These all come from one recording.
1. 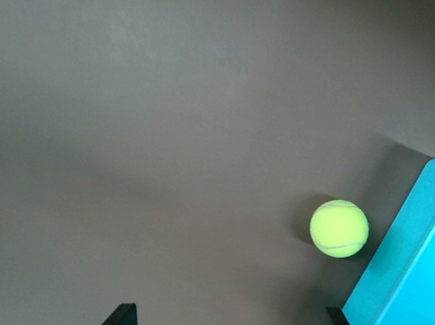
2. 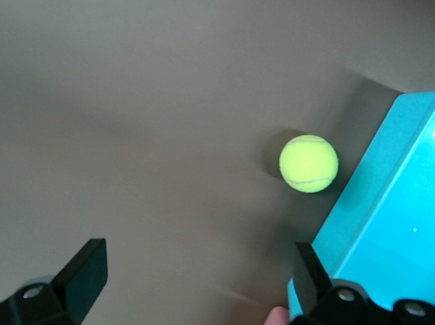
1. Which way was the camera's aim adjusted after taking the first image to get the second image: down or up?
down
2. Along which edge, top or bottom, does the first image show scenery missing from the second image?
top
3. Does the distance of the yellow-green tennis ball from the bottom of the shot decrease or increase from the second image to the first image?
decrease
